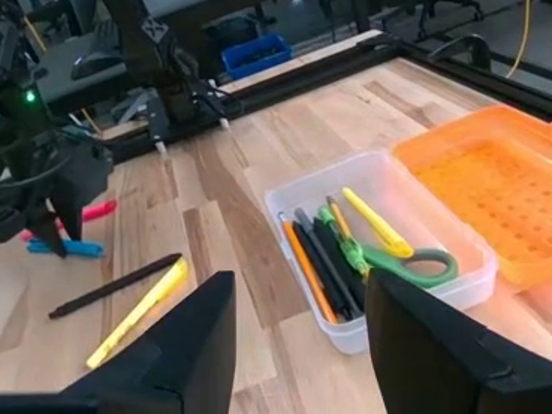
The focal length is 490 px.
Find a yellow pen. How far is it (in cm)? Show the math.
Pixel: (175, 277)
Edge pixels: (89, 367), (188, 263)
Span in pixels = sqrt((188 - 89)^2 + (367 - 263)^2) = 144 px
Actual span: about 13.4 cm
Distance from the camera = focal length * actual span / span in pixels = 490 * 13.4 / 144 = 45.6 cm
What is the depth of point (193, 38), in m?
1.049
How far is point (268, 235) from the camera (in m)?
0.499
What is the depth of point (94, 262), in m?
0.551
